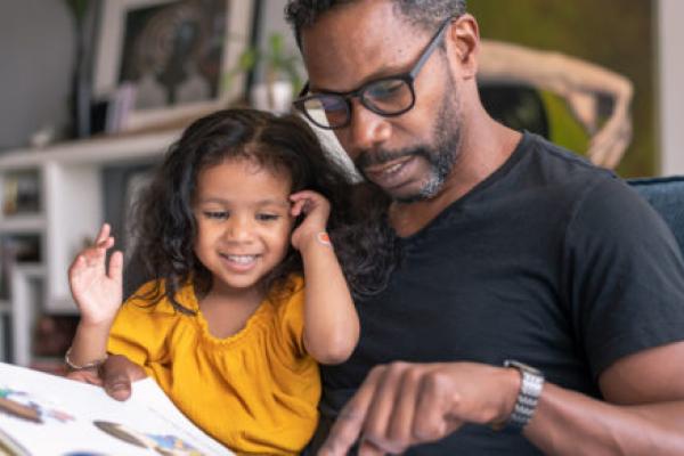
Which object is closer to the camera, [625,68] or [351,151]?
[351,151]

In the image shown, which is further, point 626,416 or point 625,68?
point 625,68

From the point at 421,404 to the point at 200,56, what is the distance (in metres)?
3.26

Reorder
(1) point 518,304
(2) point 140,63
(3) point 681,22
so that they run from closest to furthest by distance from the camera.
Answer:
1. (1) point 518,304
2. (3) point 681,22
3. (2) point 140,63

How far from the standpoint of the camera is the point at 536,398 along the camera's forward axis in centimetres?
86

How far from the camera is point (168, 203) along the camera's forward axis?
1428 millimetres

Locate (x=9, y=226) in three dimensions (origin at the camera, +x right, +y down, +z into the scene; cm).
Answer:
(-162, -1, 432)

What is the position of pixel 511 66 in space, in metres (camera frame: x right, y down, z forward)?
(0.53, -0.51, 2.79)

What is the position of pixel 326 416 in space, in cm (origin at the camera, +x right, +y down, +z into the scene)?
(-2, 28, 132)

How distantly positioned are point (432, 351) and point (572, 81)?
1744 millimetres

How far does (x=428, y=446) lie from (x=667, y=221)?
46 centimetres

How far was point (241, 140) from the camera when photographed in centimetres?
139

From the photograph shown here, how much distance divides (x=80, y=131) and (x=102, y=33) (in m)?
0.49

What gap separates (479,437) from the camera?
43.6 inches

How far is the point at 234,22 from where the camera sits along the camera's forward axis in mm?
3674

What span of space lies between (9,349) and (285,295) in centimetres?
362

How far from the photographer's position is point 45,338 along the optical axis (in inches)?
164

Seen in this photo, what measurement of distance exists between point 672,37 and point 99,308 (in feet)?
6.11

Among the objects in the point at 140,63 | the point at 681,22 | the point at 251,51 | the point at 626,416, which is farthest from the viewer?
the point at 140,63

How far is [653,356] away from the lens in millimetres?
947

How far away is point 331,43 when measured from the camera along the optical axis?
1148mm

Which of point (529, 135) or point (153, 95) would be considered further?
point (153, 95)

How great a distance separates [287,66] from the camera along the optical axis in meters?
3.22
